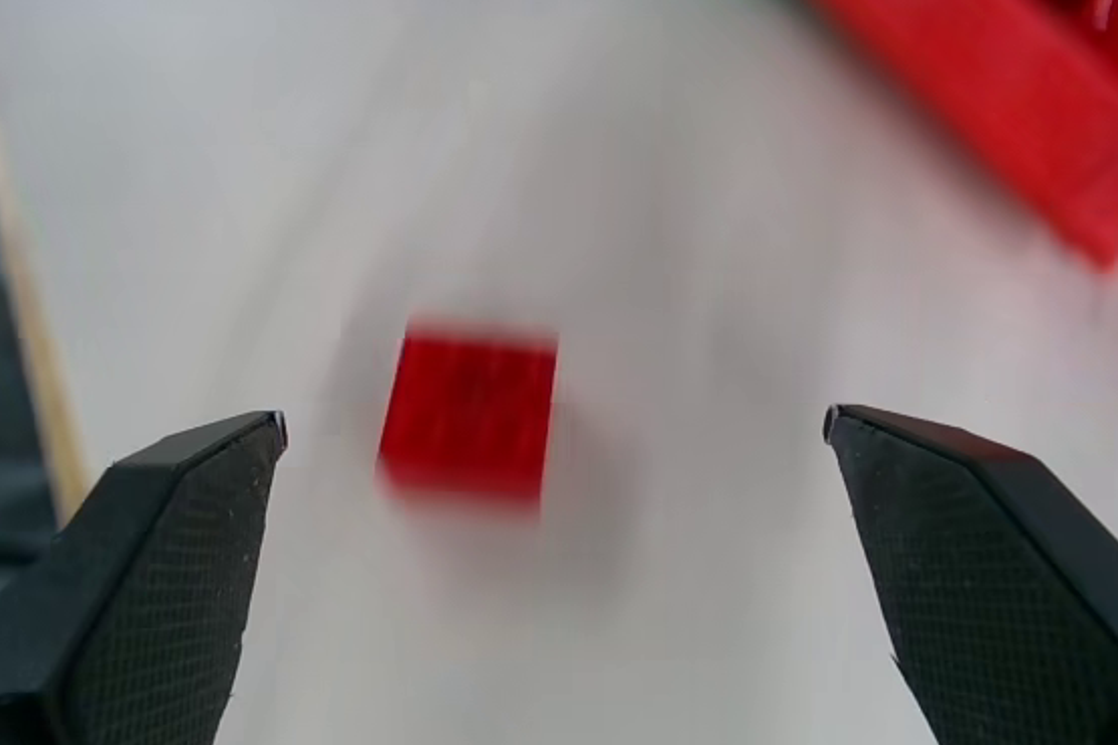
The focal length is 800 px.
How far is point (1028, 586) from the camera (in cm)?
6.5
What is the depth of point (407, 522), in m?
0.162
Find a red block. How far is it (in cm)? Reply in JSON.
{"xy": [468, 415], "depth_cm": 15.3}
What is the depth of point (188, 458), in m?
0.077
